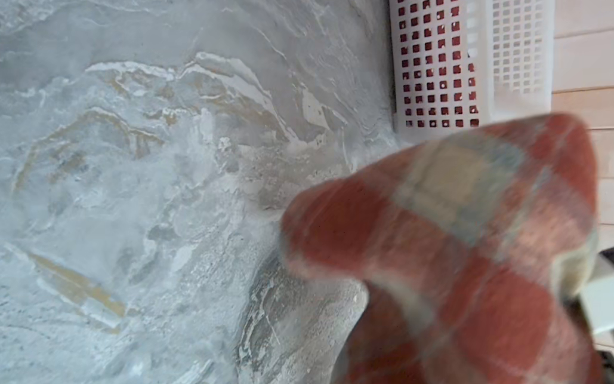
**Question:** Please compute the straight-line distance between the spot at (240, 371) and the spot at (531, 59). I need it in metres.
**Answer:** That's roughly 0.533 meters.

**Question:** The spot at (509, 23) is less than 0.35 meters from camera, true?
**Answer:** No.

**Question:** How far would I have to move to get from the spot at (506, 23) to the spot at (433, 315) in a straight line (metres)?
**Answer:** I'd say 0.500 meters.

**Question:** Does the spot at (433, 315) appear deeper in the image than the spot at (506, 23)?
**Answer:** No.

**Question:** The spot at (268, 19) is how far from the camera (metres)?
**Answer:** About 0.259 meters.

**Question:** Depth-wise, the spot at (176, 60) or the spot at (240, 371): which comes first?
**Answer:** The spot at (176, 60) sits closer.

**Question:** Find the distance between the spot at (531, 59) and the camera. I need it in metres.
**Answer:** Close to 0.537 meters.

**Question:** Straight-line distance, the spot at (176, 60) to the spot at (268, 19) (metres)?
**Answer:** I get 0.075 meters.

